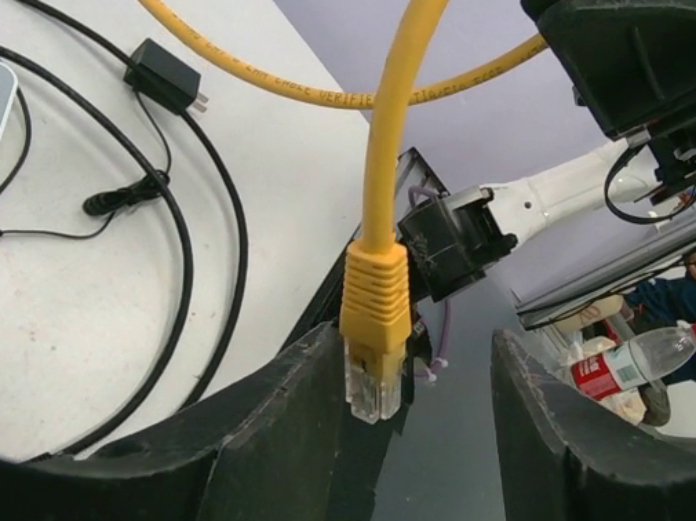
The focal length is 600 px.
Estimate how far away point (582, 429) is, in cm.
8.3
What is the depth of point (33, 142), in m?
0.369
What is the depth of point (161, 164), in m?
0.448
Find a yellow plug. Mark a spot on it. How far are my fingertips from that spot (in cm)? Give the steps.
Where the fingertips would meet: at (415, 337), depth ≈ 14.9 cm
Yellow plug: at (376, 297), depth ≈ 12.2 cm
Forward = object depth - fingertip depth = 12.2 - 14.9 = -2.7 cm
Right of the fingertips ≈ -0.7 cm
Down from the fingertips ≈ -1.1 cm
Total distance = √(forward² + right² + down²) = √((-2.7)² + (-0.7)² + (-1.1)²) = 3.0 cm
